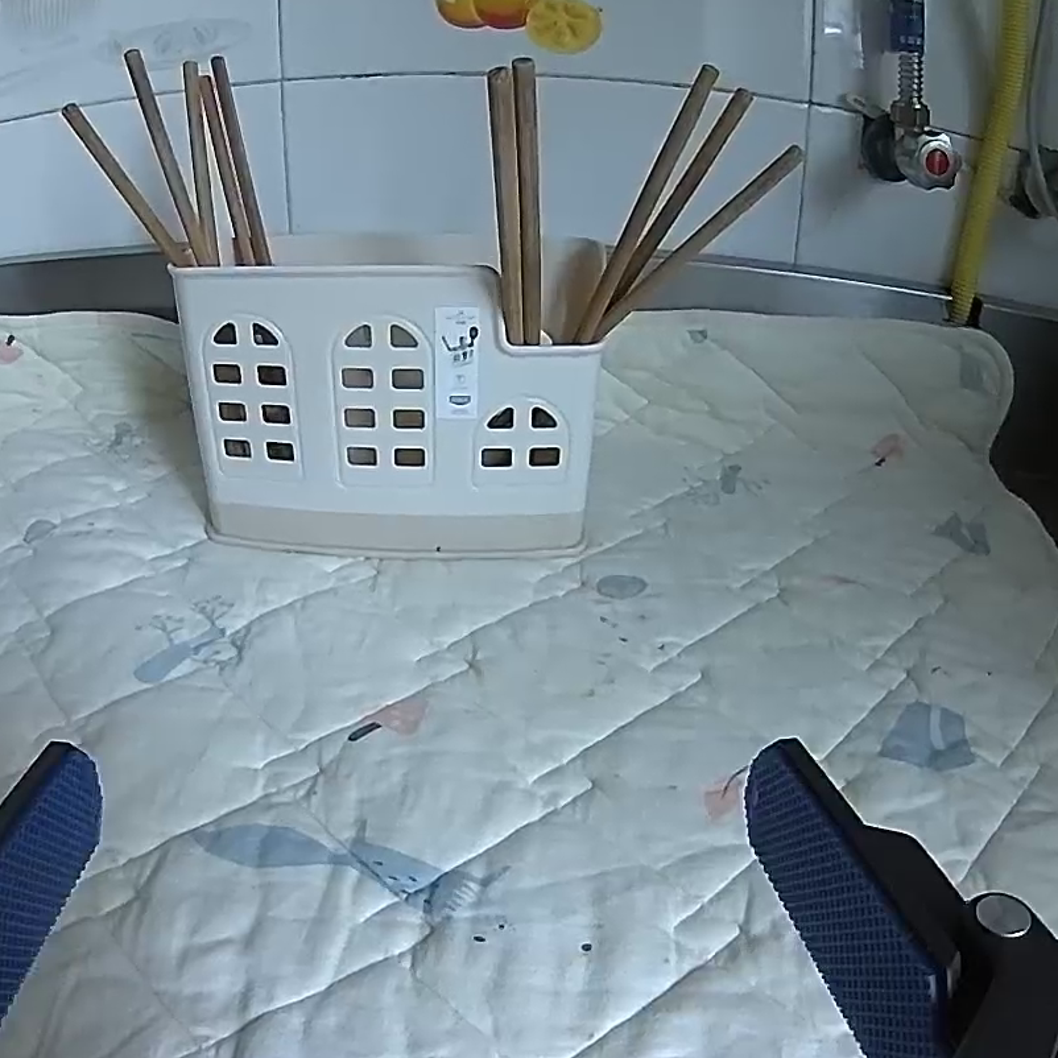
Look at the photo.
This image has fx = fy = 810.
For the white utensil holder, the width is 188 millimeters.
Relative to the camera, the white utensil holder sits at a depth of 359 millimeters.
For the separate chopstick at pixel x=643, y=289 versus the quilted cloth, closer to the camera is the quilted cloth.
